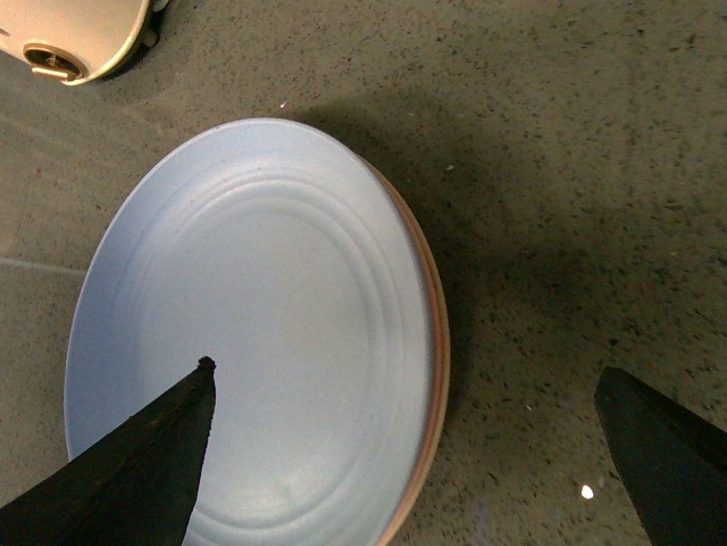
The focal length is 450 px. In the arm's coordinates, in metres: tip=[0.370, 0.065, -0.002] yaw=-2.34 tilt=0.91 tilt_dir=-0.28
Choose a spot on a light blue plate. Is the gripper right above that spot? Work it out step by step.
Light blue plate: pixel (256, 354)
Spot straight below the gripper: (506, 387)
Offset right in the image ~ -0.115 m
Offset up in the image ~ 0.015 m
Image right, in the arm's axes = (cos(yaw), sin(yaw)) = (cos(-2.34), sin(-2.34)) = (-0.696, -0.718)
Image up, in the arm's axes = (-sin(yaw), cos(yaw)) = (0.718, -0.696)
Move = offset right * image right + offset up * image up = -0.115 * (-0.696, -0.718) + 0.015 * (0.718, -0.696) = (0.091, 0.072) m
New position = tip + move = (0.370, 0.065) + (0.091, 0.072) = (0.461, 0.137) m
Length of the move = sqrt(0.091**2 + 0.072**2) = 0.116 m
Lined up (within 0.02 m)? 0.116 >= 0.02, so no
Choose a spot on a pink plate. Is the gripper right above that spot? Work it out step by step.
Pink plate: pixel (437, 342)
Spot straight below the gripper: (506, 387)
Offset right in the image ~ -0.015 m
Offset up in the image ~ 0.014 m
Image right, in the arm's axes = (cos(yaw), sin(yaw)) = (cos(-2.34), sin(-2.34)) = (-0.696, -0.718)
Image up, in the arm's axes = (-sin(yaw), cos(yaw)) = (0.718, -0.696)
Move = offset right * image right + offset up * image up = -0.015 * (-0.696, -0.718) + 0.014 * (0.718, -0.696) = (0.020, 0.001) m
New position = tip + move = (0.370, 0.065) + (0.020, 0.001) = (0.390, 0.066) m
Length of the move = sqrt(0.020**2 + 0.001**2) = 0.02002 m
Lined up (within 0.02 m)? 0.02002 >= 0.02, so no
